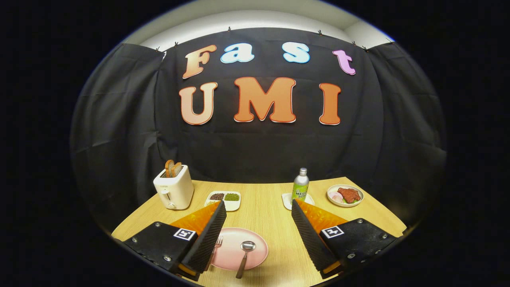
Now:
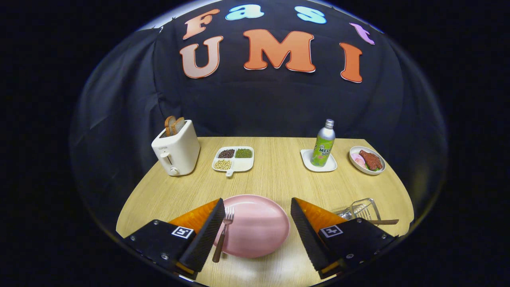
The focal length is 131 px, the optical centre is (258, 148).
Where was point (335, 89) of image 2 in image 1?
[314, 135]
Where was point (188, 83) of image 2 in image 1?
[185, 128]
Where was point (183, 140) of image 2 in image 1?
[180, 182]
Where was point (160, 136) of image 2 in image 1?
[160, 176]
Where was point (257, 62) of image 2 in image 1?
[245, 114]
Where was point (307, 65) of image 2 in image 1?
[289, 115]
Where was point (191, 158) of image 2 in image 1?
[187, 197]
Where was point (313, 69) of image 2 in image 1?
[293, 119]
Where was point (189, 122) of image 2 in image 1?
[185, 167]
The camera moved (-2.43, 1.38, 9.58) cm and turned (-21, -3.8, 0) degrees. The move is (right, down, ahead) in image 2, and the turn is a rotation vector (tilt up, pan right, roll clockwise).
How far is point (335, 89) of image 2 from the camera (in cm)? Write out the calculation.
Same point in image 1: (314, 135)
Lens distortion: too large to triangulate
Estimated depth ≈ 52.2 cm
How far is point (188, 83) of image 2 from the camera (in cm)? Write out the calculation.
Same point in image 1: (185, 128)
Lens distortion: too large to triangulate
Estimated depth ≈ 60.8 cm
